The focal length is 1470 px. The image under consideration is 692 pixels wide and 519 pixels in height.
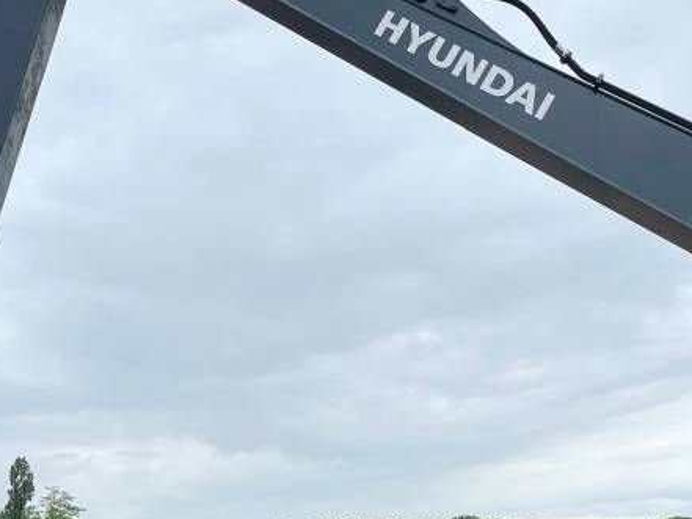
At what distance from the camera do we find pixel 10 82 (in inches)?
363

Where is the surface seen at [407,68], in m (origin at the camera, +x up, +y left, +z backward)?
(1.21, -0.39, -9.41)

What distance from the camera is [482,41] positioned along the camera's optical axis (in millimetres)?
9366

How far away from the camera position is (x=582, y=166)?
29.9ft

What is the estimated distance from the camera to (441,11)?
9.45 meters

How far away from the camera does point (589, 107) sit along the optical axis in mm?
9191

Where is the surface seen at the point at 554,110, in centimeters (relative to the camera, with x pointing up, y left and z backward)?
(93, -131, -920)

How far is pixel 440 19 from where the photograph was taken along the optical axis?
942cm

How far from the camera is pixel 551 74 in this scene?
9.25 m

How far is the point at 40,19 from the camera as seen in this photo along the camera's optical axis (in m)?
9.34

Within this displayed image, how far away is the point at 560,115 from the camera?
30.2 feet
